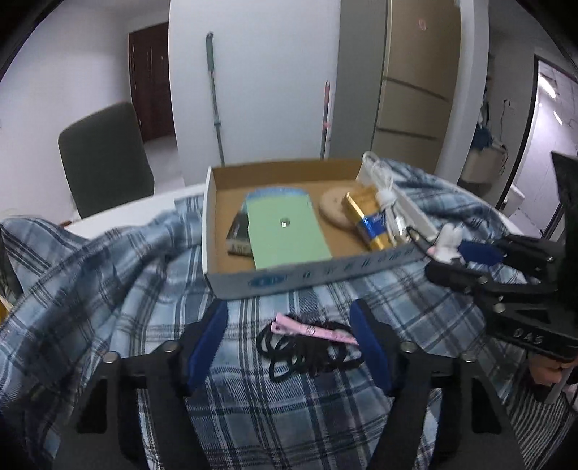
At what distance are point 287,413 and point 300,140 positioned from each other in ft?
4.642

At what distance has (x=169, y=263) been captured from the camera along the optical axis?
213mm

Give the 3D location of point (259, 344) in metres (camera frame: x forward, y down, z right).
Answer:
(0.152, 0.074, -0.021)

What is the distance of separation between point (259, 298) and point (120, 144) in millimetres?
880

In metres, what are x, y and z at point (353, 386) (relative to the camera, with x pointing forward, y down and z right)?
(0.135, 0.105, 0.047)

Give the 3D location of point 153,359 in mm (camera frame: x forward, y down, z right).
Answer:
(61, 41, -48)

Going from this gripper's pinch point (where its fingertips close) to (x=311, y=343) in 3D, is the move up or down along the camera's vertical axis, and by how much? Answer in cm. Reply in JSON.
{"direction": "down", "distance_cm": 3.5}

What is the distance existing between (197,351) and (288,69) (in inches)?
53.45

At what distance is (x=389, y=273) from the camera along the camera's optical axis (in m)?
0.217

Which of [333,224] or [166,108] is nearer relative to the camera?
[333,224]

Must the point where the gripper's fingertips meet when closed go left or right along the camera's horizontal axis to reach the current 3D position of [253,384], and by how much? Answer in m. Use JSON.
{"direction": "left", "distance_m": 0.025}

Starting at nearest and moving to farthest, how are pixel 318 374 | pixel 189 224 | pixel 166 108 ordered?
pixel 318 374 < pixel 189 224 < pixel 166 108

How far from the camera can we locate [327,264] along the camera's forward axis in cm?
18.0

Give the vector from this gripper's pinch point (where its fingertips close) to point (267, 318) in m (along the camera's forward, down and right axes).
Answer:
(0.048, 0.028, -0.017)

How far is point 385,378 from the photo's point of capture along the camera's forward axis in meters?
0.063

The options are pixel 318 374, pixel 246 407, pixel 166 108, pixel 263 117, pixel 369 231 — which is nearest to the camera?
pixel 246 407

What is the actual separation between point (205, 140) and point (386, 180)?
1.198m

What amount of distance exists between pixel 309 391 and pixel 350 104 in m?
1.258

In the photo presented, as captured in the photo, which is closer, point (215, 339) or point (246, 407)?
point (215, 339)

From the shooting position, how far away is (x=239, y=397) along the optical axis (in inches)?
4.63

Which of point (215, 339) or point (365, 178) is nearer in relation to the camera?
point (215, 339)

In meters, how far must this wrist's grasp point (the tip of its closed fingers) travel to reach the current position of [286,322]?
0.026

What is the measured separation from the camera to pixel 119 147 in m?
0.620

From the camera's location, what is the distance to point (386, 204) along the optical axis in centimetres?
22.6

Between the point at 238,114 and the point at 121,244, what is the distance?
117.9cm

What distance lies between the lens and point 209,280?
6.33 inches

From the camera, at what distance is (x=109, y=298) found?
5.59 inches
